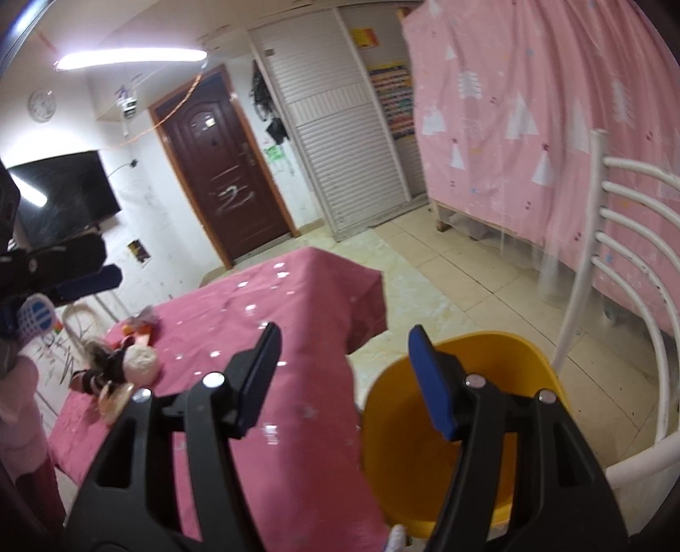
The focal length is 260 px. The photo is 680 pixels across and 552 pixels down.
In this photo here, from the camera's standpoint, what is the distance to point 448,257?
1.513 m

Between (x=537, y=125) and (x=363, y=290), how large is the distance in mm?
988

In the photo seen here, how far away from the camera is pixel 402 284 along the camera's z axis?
57.68 inches

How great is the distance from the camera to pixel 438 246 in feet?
5.407

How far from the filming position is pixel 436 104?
1.217m

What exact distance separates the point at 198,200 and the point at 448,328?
8.396 ft

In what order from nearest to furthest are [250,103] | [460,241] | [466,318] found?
[466,318], [460,241], [250,103]

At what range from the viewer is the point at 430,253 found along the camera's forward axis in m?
1.618

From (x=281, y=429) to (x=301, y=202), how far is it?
264.5cm

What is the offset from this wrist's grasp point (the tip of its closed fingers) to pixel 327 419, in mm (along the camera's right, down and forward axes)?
(-15, 83, 52)

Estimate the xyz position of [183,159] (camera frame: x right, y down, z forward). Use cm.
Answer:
(-164.8, -112.2, 214.9)

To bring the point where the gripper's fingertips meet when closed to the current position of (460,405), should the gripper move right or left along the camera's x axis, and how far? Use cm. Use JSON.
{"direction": "right", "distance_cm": 3.6}

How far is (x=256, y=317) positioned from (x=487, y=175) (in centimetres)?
125.9

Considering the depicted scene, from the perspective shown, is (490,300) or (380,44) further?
(380,44)

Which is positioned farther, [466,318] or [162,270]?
[162,270]

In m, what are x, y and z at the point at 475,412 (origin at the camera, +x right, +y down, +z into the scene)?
(0.038, 0.043, 0.061)

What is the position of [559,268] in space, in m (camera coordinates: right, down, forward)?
(0.883, 0.003, 0.809)

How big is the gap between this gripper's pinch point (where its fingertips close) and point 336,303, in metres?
0.218

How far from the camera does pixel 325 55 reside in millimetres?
1552

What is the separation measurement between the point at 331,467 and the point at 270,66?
7.298ft

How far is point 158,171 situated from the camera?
2.053m

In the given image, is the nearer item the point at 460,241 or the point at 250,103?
the point at 460,241

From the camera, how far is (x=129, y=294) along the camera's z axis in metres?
1.326

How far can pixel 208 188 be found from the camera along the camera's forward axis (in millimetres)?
2365

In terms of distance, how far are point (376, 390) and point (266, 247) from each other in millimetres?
2667

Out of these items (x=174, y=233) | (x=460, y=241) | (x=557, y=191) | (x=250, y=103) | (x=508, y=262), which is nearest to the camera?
(x=557, y=191)

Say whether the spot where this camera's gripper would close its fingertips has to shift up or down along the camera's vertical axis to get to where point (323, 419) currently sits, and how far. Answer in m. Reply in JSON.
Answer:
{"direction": "down", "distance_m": 0.080}
